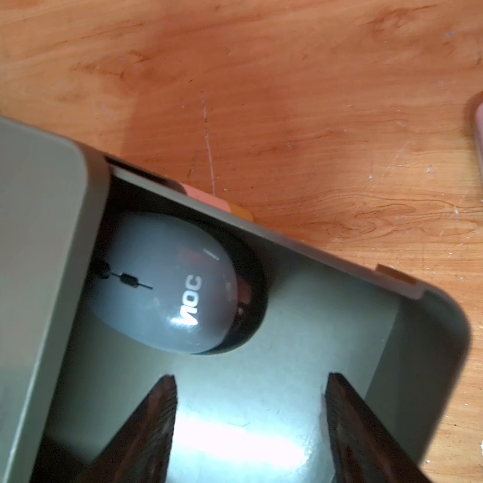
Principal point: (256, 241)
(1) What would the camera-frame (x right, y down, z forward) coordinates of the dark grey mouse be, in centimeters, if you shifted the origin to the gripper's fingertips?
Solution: [-3.8, -3.1, 2.4]
